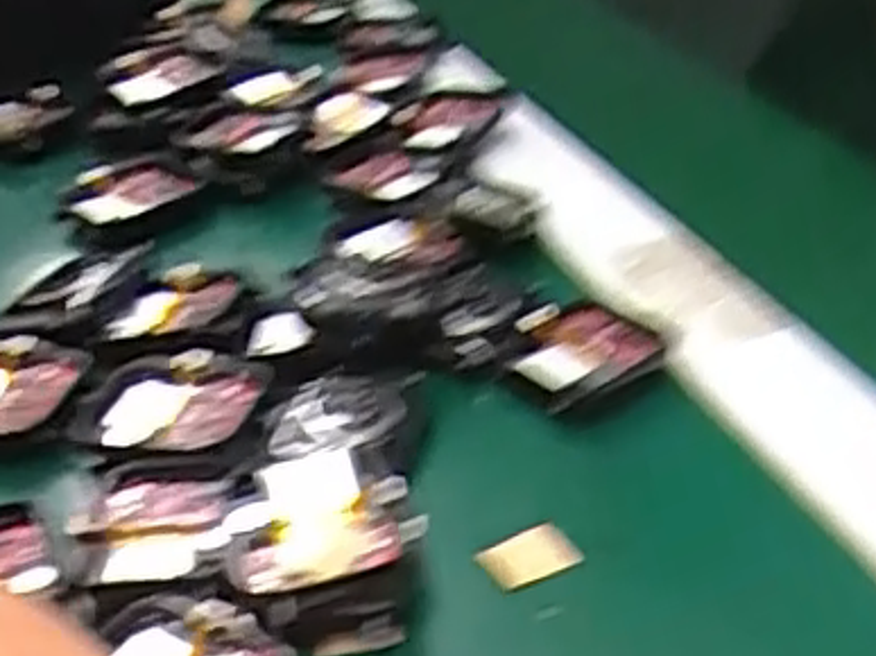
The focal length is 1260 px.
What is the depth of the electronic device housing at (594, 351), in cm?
35.2
